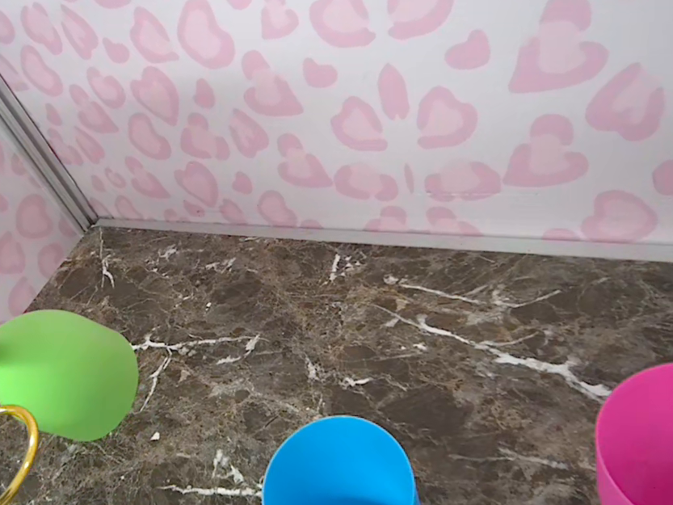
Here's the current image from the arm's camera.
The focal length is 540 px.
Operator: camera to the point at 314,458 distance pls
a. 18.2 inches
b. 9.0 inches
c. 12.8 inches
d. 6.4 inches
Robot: c
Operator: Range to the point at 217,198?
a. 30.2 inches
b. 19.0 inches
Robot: a
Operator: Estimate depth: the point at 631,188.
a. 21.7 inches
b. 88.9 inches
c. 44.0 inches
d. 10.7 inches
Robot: a
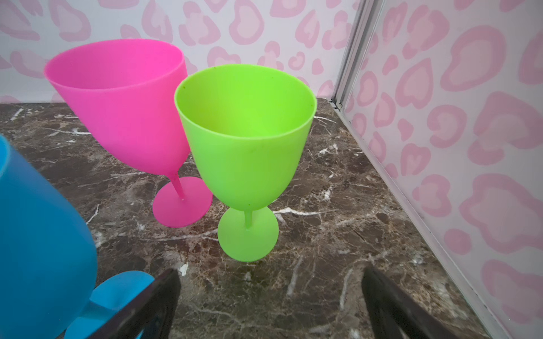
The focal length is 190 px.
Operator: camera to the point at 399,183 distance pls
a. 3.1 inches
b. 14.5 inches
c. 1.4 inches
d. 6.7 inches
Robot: b
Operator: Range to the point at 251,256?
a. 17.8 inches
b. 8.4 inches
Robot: b
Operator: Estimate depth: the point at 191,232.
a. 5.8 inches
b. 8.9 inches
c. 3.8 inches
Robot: b
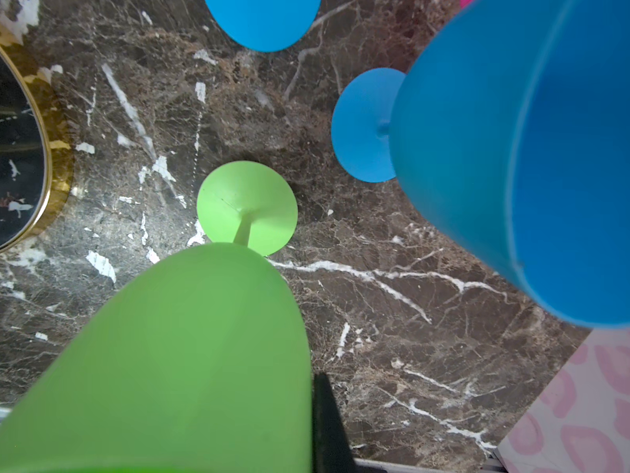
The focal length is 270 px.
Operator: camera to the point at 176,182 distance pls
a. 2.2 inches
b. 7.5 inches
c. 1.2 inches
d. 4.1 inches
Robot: b
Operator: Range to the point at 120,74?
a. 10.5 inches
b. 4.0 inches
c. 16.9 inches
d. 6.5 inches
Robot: d
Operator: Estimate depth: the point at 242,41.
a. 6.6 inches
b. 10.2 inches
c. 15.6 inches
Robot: a
